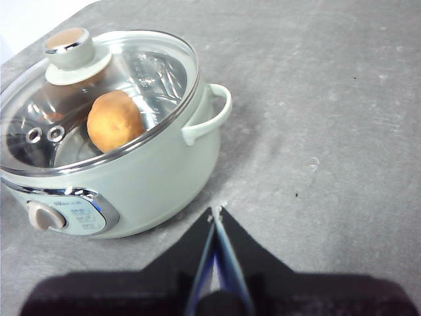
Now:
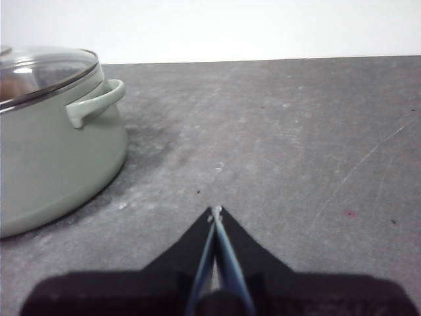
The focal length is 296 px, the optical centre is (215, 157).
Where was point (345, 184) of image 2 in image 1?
out of view
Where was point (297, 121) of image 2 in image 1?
[398, 103]
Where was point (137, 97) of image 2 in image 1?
[208, 54]
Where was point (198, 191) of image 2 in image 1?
[297, 194]
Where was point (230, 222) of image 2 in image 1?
on the gripper
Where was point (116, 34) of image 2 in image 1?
out of view
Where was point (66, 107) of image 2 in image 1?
[182, 129]
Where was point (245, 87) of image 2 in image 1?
[330, 44]
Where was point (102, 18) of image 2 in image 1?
out of view
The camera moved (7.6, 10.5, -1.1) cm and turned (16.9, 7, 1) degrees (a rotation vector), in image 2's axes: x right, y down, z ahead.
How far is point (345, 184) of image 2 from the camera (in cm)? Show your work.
Match in image 1: out of view, so can't triangulate
Depth by eye ≈ 32.3 cm
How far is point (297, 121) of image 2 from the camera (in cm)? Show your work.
Match in image 1: (398, 103)
Lens distortion: small
Without the rotation = (398, 103) rotated by (-16.9, -7, -1) degrees = (349, 189)
Parallax in y = 189 - 121 = 68 px
Pixels from centre = 189 - 157 = 32 px
Depth = (focal length · move down - pixels from centre · move ahead) / parallax = (296 · 10.5 - 32 · (-1.1)) / 68 = (3108 - (-35.2)) / 68 = 3143.2 / 68 = 46.2 cm
